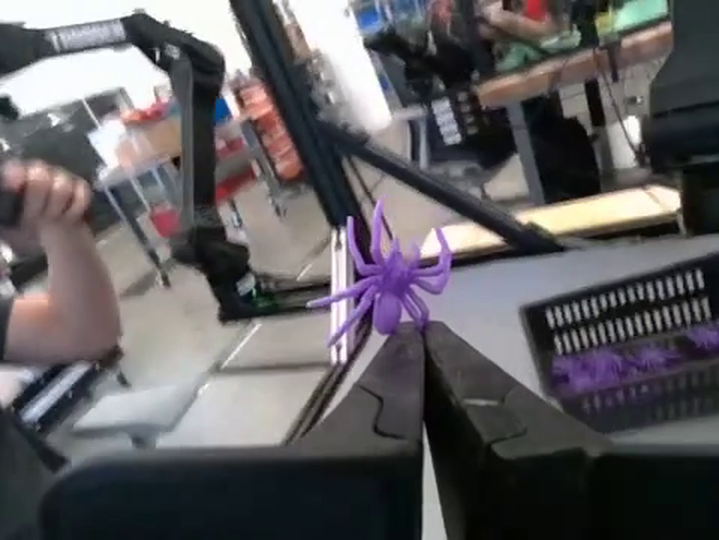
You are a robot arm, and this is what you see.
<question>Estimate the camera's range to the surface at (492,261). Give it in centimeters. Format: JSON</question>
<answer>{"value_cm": 55.5}</answer>
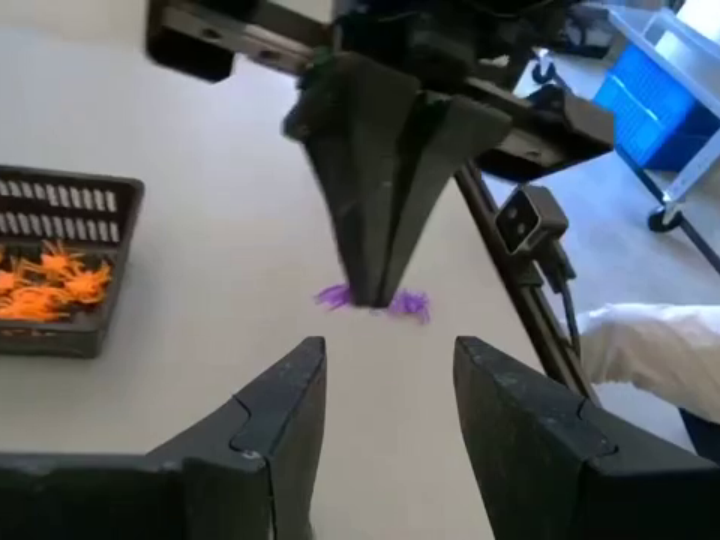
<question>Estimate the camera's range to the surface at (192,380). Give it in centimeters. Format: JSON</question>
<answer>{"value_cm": 27.1}</answer>
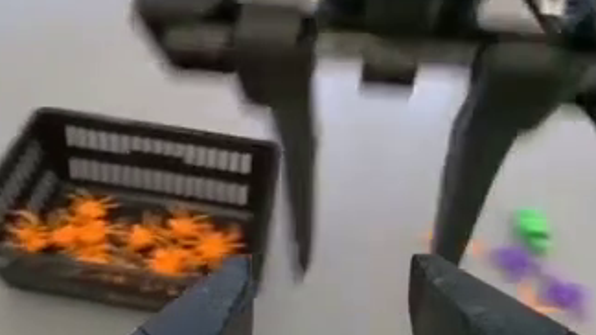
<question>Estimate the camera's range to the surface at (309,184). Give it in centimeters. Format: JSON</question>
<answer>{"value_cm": 21.2}</answer>
